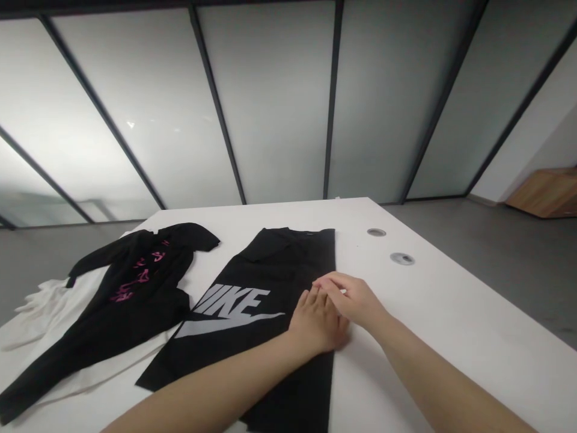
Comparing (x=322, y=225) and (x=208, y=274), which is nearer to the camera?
(x=208, y=274)

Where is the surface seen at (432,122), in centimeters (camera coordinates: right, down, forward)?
(142.7, -123.9, 190.9)

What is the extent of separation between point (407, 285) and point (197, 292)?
559mm

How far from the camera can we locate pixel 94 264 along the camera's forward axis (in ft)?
1.868

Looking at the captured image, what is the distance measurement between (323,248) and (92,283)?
0.694 meters

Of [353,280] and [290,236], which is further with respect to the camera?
[290,236]

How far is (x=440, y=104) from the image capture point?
1.801 m

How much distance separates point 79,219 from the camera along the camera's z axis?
2.585 metres

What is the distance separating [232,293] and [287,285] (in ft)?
0.502

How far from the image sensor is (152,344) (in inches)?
14.92

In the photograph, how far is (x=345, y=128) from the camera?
73.48 inches

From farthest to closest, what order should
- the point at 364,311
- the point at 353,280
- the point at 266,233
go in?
the point at 266,233 → the point at 353,280 → the point at 364,311

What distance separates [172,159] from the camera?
1.885m

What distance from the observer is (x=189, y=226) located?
32.98 inches

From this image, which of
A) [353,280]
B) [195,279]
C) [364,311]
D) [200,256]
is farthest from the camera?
[200,256]

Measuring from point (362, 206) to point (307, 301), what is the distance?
70.6 cm

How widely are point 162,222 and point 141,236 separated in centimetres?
23.6

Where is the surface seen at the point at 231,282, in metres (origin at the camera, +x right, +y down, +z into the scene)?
(-0.167, 0.255, 0.538)

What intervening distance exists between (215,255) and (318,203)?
2.114ft

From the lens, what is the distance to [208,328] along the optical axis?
1.358 ft

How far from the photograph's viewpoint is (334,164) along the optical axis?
2.105m

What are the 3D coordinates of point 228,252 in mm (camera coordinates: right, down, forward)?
(-217, 171, 664)

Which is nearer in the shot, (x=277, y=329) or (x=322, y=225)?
(x=277, y=329)
